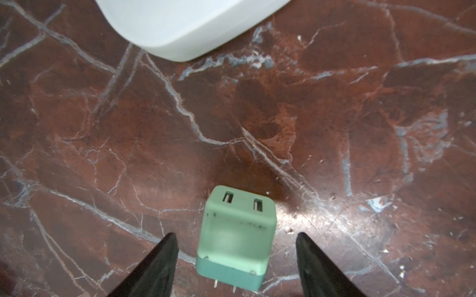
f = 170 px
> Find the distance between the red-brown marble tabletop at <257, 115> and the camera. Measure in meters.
0.099
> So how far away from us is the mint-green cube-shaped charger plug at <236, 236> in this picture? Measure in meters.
0.093
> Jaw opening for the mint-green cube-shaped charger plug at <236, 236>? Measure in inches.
1.6
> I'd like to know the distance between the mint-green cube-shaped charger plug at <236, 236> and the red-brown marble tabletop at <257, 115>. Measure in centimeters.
6.6
